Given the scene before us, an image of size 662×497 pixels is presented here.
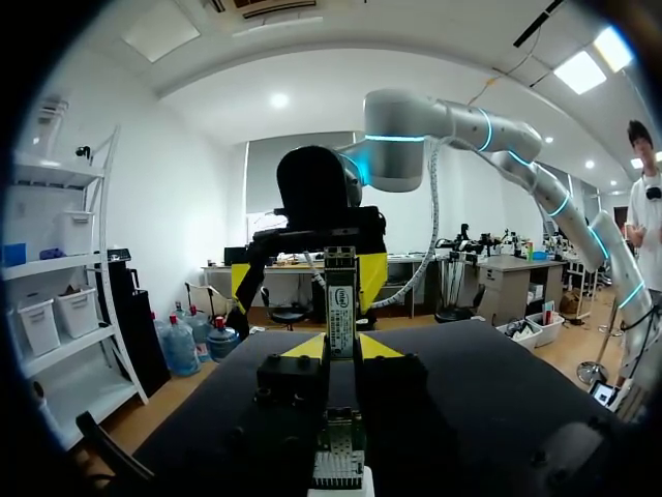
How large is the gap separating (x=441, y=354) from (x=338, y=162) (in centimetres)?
43.5

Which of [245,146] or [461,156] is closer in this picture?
[461,156]

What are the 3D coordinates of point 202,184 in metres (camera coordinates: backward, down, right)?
(-2.292, -0.882, -1.792)

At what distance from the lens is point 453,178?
106.68 inches

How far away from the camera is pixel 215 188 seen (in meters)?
2.604

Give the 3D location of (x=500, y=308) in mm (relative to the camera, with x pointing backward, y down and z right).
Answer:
(-1455, 467, 1355)

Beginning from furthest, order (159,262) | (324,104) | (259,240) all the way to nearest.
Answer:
1. (324,104)
2. (159,262)
3. (259,240)

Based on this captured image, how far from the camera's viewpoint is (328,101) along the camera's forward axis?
203.6 centimetres

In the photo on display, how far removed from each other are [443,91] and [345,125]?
55.99 inches

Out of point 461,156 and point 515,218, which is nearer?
point 515,218

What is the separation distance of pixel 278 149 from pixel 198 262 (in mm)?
1935

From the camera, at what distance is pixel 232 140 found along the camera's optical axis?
8.729 ft

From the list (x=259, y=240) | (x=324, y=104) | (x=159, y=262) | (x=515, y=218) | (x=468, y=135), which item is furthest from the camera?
(x=515, y=218)

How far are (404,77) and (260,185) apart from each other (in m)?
2.380

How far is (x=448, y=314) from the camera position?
1.509m

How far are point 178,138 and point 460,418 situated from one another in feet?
9.618

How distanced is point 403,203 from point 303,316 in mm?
1954

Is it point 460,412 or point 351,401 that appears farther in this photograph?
point 351,401

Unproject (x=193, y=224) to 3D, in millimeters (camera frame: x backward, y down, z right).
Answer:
(-2180, -352, -1780)

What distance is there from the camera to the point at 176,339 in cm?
118.8

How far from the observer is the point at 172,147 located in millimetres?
1620

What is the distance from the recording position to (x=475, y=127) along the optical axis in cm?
27.2

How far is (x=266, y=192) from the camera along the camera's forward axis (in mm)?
2915
